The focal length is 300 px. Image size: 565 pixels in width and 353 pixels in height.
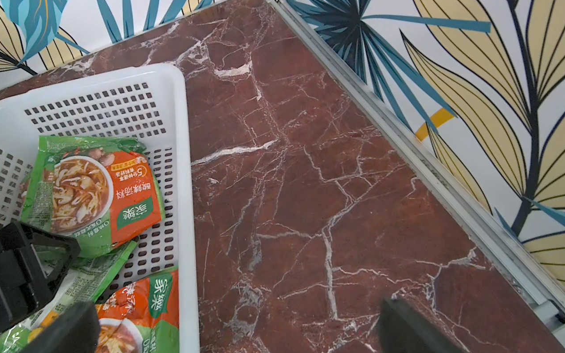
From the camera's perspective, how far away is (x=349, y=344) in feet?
1.014

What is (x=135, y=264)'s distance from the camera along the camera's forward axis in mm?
332

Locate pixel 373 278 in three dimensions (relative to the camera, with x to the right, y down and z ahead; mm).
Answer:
(89, 95, 336)

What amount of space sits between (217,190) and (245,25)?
0.319 meters

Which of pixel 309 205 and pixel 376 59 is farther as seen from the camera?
pixel 376 59

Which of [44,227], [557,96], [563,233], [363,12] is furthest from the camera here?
[363,12]

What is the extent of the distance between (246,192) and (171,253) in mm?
112

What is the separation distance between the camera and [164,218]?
1.155 feet

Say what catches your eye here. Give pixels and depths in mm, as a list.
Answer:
- bare table [323, 158]: 400 mm

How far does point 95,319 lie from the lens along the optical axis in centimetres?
9.4

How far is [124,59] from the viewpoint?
0.503m

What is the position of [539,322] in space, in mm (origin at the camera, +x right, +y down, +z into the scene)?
(224, 118, 322)

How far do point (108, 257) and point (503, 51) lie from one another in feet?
1.469

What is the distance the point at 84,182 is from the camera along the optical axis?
348 mm

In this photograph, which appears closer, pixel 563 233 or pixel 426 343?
pixel 426 343

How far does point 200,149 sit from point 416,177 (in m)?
0.275

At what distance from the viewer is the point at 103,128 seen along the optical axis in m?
0.373

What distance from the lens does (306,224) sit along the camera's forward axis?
36.2cm
